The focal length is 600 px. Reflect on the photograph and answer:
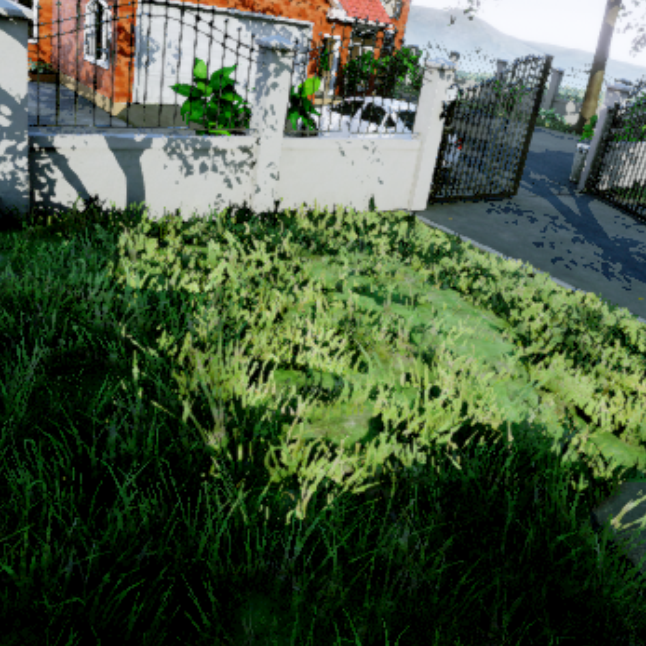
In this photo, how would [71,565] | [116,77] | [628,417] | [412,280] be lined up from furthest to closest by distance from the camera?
[116,77], [412,280], [628,417], [71,565]

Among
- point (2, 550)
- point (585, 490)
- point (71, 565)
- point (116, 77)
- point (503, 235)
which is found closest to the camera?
point (71, 565)

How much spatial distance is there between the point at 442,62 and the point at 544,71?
3.18 metres

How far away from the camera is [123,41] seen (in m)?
13.2

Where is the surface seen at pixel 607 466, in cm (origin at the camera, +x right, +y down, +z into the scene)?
(209, 100, 463)

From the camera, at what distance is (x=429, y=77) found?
9485 mm

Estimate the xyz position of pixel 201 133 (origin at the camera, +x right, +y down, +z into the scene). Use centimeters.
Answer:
(-193, -307, 913)

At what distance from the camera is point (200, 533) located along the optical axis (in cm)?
318

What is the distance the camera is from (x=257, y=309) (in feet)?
16.6

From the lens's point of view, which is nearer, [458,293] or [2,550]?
[2,550]

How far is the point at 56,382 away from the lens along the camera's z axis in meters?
4.18

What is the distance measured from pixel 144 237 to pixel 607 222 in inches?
366

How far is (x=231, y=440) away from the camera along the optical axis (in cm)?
396

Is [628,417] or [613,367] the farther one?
[613,367]

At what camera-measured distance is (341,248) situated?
7506 mm

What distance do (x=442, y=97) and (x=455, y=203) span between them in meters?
2.34

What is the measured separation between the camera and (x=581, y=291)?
7.85 metres

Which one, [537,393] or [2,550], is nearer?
[2,550]

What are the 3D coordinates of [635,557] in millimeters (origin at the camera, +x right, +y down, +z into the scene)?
(1930, 1396, 3991)

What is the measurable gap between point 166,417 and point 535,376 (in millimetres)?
3417

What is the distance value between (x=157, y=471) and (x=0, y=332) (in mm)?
1841

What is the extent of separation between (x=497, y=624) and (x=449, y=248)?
6049 millimetres

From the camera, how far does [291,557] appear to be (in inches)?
127
